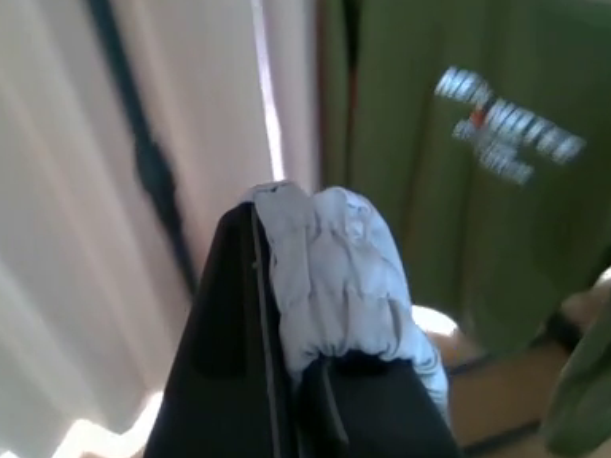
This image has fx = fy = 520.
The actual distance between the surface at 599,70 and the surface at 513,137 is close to 10.2 centimetres.
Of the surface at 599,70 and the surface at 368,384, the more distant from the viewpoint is the surface at 599,70.
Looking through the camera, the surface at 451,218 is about 65.3 centimetres away.
